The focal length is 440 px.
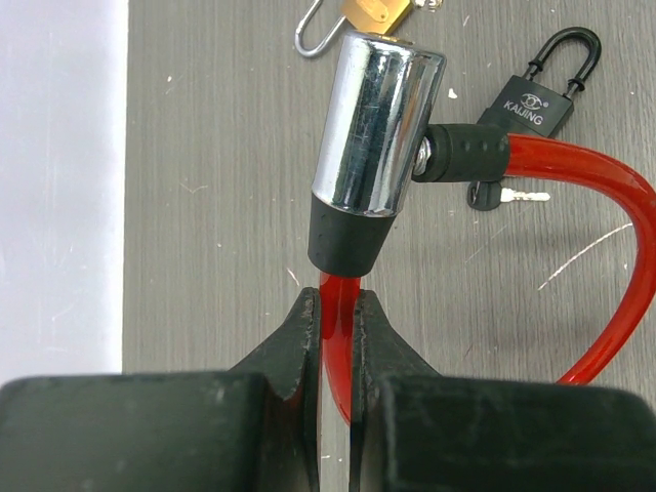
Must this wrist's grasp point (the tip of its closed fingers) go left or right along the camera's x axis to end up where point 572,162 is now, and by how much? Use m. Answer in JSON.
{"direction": "right", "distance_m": 0.080}

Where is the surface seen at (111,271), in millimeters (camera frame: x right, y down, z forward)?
(-325, 38, 670)

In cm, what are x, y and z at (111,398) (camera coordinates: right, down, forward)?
(-1.7, 1.2, 3.4)

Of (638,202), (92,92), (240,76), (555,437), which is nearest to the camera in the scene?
(555,437)

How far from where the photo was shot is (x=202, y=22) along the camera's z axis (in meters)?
0.593

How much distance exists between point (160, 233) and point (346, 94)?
0.572m

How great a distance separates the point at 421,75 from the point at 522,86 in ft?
0.928

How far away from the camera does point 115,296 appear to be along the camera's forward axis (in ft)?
2.194

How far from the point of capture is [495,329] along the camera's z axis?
1.172 feet

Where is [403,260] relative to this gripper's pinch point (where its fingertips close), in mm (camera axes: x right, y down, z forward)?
(68, -5, 258)

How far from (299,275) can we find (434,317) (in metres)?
0.155

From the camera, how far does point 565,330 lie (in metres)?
0.328

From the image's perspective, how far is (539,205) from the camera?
0.343m

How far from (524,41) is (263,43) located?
0.299 meters

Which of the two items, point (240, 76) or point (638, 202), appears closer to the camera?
point (638, 202)

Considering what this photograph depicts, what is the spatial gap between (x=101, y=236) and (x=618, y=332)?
659 millimetres

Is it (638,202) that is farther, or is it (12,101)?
(12,101)

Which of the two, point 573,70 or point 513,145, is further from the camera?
point 573,70

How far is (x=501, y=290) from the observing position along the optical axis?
0.356 m

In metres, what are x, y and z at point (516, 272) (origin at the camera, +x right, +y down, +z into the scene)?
(0.151, 0.021, 0.351)

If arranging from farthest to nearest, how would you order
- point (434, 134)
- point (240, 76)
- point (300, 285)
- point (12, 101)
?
point (12, 101), point (240, 76), point (300, 285), point (434, 134)

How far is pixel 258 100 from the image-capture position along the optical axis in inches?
20.65

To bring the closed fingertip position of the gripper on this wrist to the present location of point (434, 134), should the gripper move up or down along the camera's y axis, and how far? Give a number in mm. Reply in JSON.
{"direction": "up", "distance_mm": 48}

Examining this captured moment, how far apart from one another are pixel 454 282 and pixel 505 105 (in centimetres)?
14.9

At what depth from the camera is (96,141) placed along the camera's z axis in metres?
0.668

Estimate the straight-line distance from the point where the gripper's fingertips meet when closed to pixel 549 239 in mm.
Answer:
255

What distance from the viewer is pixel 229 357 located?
0.530 m
